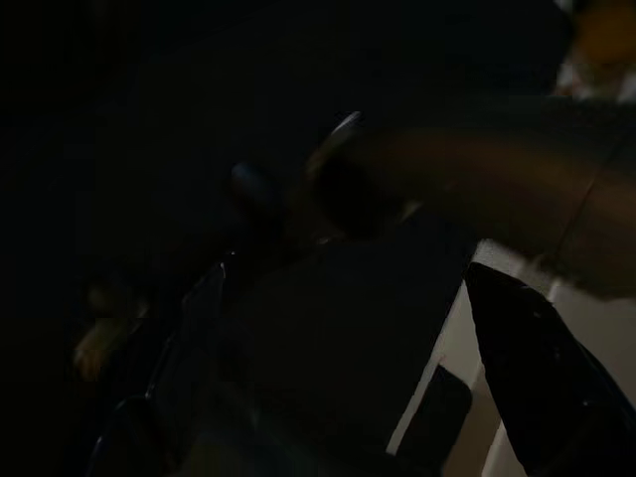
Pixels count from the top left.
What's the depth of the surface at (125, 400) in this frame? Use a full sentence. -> In this image, the depth of the surface at (125, 400) is roughly 6.8 cm.
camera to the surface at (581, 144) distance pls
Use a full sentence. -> Looking through the camera, the surface at (581, 144) is about 15.7 cm away.
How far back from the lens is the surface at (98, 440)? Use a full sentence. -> The distance from the camera to the surface at (98, 440) is 6.2 cm.
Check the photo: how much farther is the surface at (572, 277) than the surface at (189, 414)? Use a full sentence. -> Depth-wise, the surface at (572, 277) exceeds the surface at (189, 414) by 7.4 cm.
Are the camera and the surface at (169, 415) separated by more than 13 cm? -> no
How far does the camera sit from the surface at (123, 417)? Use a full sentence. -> The camera sees the surface at (123, 417) at a depth of 6.7 cm.
